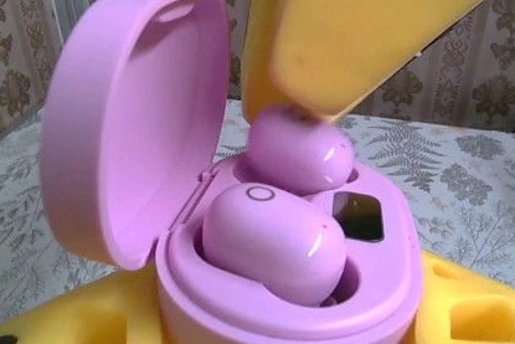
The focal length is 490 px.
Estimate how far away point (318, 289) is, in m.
0.061
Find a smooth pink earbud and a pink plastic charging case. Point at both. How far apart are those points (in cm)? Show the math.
Smooth pink earbud: pixel (264, 234), depth: about 6.1 cm
Pink plastic charging case: pixel (134, 107), depth: about 7.8 cm
Gap across the image: about 2.7 cm
Depth gap = 7.8 - 6.1 = 1.7 cm
Distance = sqrt(gap across the image^2 + depth gap^2) = sqrt(2.7^2 + 1.7^2) = 3.2 cm
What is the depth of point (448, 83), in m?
0.718
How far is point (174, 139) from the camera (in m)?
0.095
